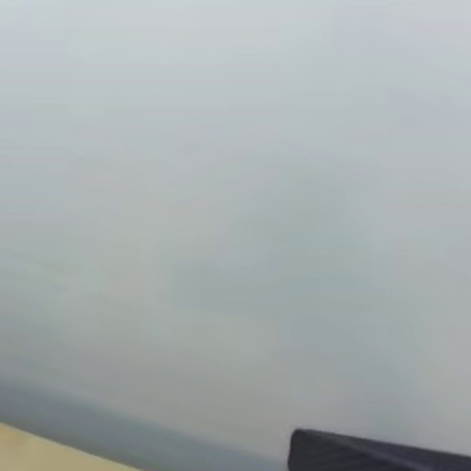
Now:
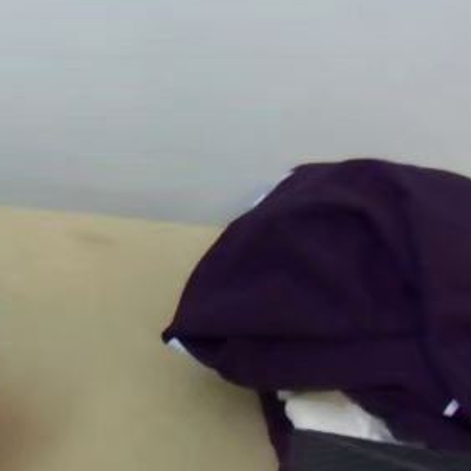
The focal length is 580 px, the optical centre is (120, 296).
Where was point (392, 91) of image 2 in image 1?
out of view
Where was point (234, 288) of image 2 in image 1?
out of view
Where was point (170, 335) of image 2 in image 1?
out of view
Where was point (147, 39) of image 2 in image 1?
[396, 334]
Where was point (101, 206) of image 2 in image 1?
hidden
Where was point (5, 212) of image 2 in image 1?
out of view
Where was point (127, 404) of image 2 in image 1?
out of view
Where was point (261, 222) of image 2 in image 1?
out of view
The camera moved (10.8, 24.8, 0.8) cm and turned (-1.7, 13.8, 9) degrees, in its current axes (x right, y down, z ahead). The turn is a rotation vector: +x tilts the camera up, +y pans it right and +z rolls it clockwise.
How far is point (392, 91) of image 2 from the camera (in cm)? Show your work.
Same point in image 1: out of view, so can't triangulate
Depth ≈ 55.2 cm
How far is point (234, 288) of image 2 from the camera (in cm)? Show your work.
Same point in image 1: out of view, so can't triangulate
Depth ≈ 31.4 cm
